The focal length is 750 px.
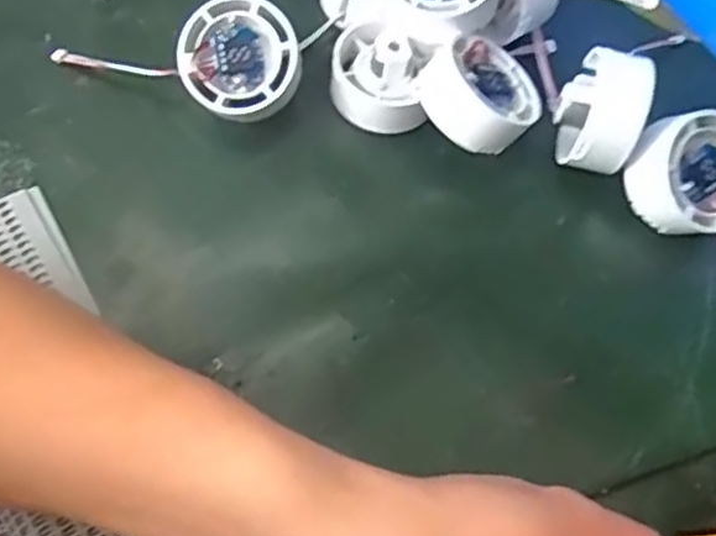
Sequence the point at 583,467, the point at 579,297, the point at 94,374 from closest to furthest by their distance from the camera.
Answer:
the point at 94,374, the point at 583,467, the point at 579,297

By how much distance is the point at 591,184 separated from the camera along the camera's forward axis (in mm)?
368

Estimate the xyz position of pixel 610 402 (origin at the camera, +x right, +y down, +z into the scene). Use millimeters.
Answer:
(105, 56, 326)

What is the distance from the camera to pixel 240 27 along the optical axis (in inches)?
13.29

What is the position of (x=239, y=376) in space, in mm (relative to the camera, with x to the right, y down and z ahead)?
(-49, 44, 307)

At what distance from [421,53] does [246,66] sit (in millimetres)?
86

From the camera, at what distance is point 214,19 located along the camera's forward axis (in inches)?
13.36

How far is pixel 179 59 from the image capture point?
335 mm

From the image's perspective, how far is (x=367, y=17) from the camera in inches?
14.77

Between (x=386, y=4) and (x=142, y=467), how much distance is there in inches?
9.88

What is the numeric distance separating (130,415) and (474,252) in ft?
0.596

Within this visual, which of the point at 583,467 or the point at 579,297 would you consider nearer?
the point at 583,467

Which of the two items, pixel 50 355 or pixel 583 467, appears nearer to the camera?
pixel 50 355

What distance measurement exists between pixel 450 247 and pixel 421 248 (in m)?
0.014

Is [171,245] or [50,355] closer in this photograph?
[50,355]

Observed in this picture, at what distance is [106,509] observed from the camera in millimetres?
239

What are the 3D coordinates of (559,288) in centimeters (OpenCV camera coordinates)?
(9.0, 0.9, 34.8)

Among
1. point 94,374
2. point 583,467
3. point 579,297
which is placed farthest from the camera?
point 579,297

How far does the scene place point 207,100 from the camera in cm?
34.1

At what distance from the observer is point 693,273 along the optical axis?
14.09 inches

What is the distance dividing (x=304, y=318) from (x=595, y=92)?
0.162 m

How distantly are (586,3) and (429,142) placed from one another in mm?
116

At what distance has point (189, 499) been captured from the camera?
0.759ft
